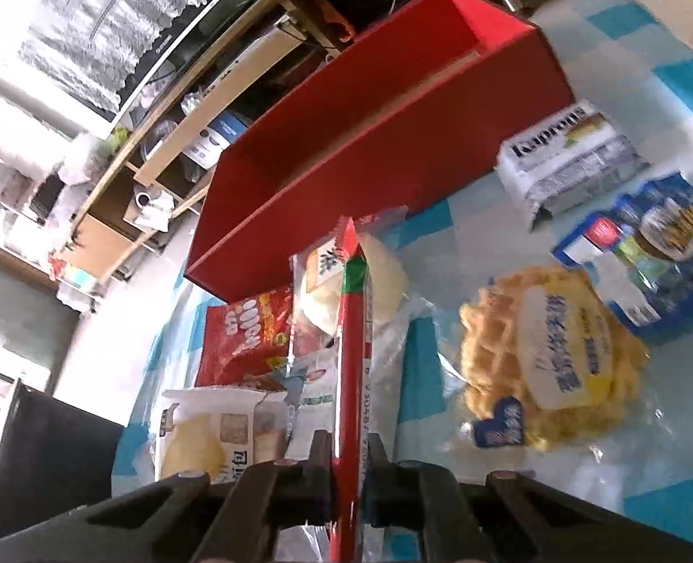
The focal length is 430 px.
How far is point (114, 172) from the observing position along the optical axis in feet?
3.966

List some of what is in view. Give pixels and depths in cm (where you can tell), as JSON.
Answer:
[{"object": "red milk-candy packet", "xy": [353, 345]}, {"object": "waffle", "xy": [553, 357], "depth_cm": 14.5}, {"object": "blue pack", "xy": [669, 252], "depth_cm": 14.0}]

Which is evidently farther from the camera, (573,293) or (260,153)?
(260,153)

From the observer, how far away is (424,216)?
27.4 centimetres

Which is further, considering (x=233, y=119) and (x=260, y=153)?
(x=233, y=119)

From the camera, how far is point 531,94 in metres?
0.218

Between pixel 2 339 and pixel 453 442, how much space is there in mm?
3076

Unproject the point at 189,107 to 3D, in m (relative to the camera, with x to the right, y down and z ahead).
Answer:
(-0.399, -0.462, 1.011)

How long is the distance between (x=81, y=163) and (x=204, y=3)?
2.621 ft

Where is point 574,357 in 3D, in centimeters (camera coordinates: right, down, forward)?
(8.3, 2.5, 14.0)

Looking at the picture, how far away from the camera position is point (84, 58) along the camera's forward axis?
104.1 centimetres

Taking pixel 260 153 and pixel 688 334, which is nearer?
pixel 688 334

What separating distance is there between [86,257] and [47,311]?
4.005 feet

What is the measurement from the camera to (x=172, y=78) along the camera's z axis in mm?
1174

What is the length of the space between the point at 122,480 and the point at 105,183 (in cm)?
116.7

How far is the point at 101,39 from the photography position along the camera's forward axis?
0.998 meters

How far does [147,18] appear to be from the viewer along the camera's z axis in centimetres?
96.7

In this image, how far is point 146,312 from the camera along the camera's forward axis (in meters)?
1.492
